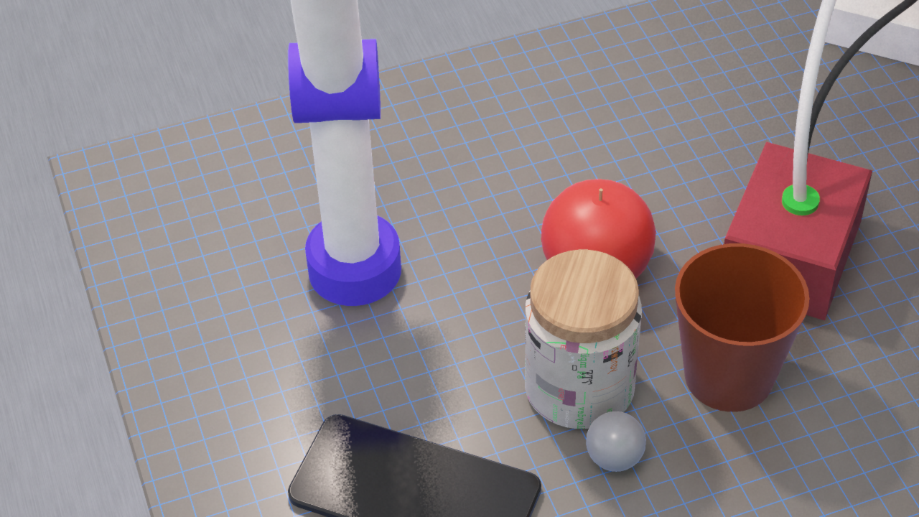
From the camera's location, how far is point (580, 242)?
3.993ft

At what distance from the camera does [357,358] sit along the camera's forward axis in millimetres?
1234

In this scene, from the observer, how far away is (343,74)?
43.23 inches

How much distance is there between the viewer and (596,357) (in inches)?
44.23

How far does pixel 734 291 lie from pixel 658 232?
12.1 centimetres

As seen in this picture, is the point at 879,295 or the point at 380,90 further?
the point at 380,90

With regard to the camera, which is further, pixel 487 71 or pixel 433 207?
pixel 487 71

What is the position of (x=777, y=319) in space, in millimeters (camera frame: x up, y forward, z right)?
(-42, 1191, 218)

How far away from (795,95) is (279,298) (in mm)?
451

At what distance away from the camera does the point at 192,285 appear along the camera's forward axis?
4.206 ft

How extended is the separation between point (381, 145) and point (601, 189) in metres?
0.23

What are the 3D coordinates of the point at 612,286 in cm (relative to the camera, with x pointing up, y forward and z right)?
(-1.8, 113.0, 10.0)

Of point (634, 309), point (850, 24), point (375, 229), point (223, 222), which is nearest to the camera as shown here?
point (634, 309)

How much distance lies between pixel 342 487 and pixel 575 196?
26.5 centimetres

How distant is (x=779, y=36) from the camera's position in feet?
4.74

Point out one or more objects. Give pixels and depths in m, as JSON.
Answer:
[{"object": "ball", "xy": [615, 441], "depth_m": 1.138}, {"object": "cup", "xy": [739, 311], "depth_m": 1.212}]

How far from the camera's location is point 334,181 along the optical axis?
1.18 m

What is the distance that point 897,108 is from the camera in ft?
4.55
